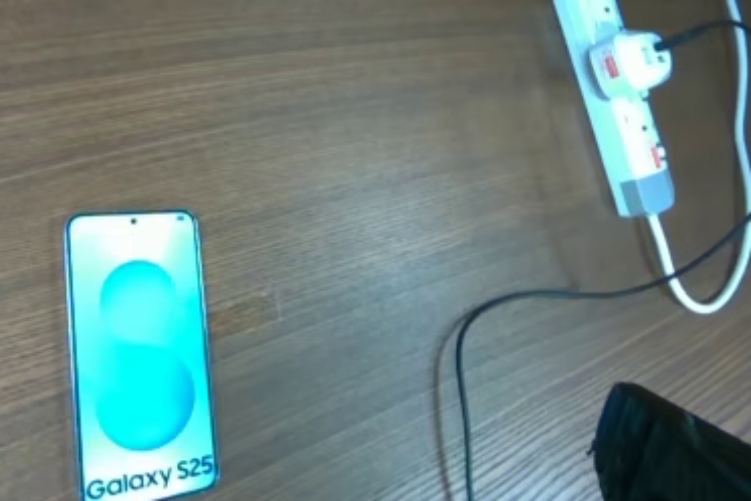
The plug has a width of 2.1 inches.
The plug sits 20.2 inches from the camera.
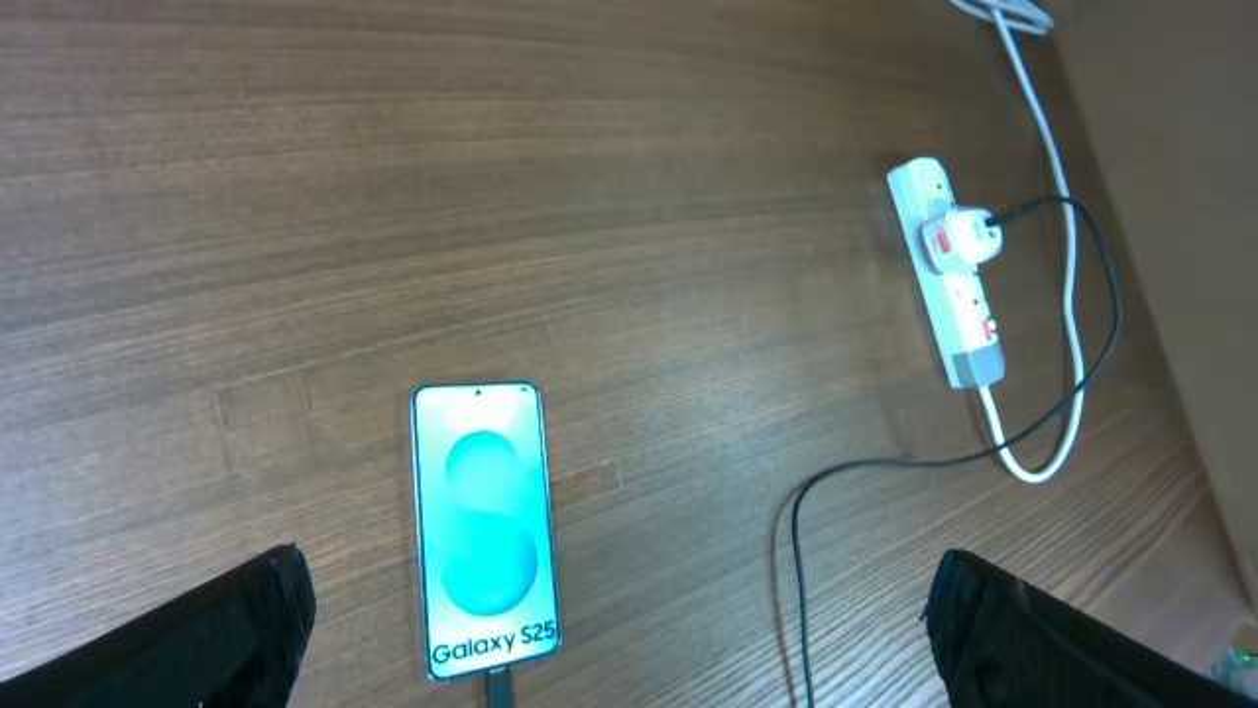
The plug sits 20.2 inches from the camera.
